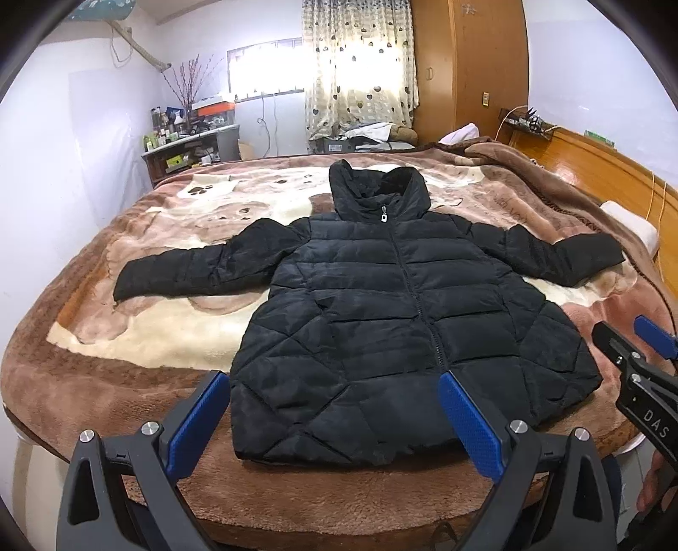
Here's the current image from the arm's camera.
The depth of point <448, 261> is 45.3 centimeters.
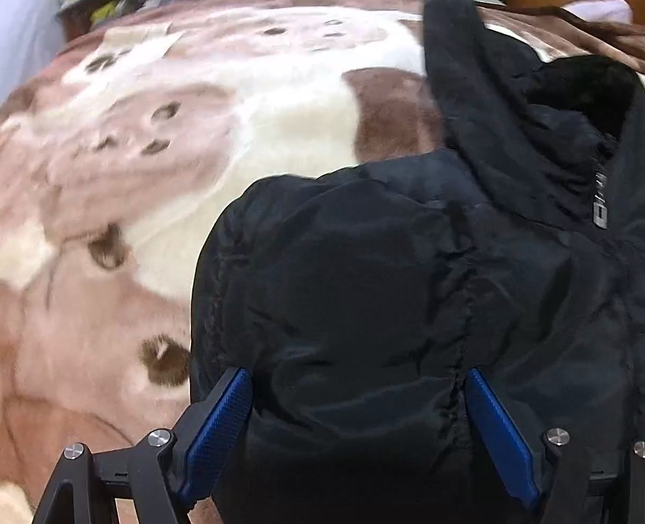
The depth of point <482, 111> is 18.8 centimeters.
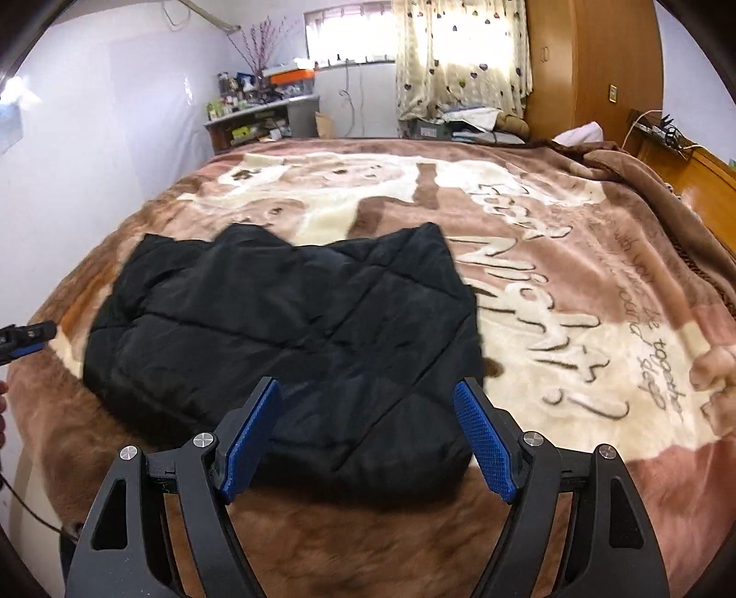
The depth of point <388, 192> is 64.0 centimeters.
